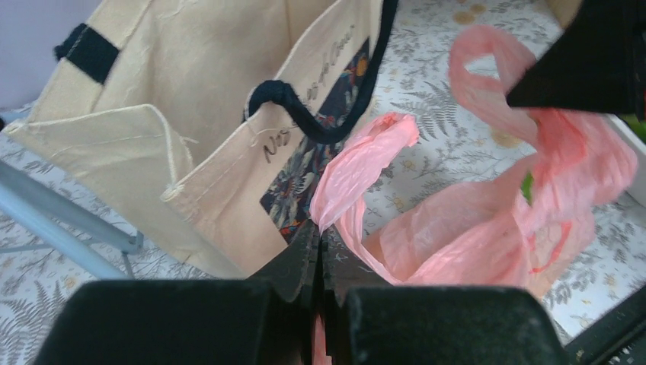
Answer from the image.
The twisted pink handle strip near x=359, y=164 nearer to the lens than the spot at x=454, y=230? yes
Where along the depth axis is the spot at x=457, y=76, counting from the camera? Round it. Use a full sentence. The spot at x=457, y=76 is at a depth of 11 inches.
distance from the twisted pink handle strip near x=359, y=164 to the spot at x=309, y=124? Round it. Use a full sentence. As the crow flies, the twisted pink handle strip near x=359, y=164 to the spot at x=309, y=124 is 4 inches.
What is the distance between the camera and the spot at x=352, y=61? Round it. Use a full sentence. From where the picture was taken, the spot at x=352, y=61 is about 14 inches away.
Is the spot at x=210, y=211 nearer the camera than the spot at x=309, y=124, or is it the reverse? Use a full sentence. Of the two, the spot at x=210, y=211 and the spot at x=309, y=124, the one nearest the camera is the spot at x=210, y=211.
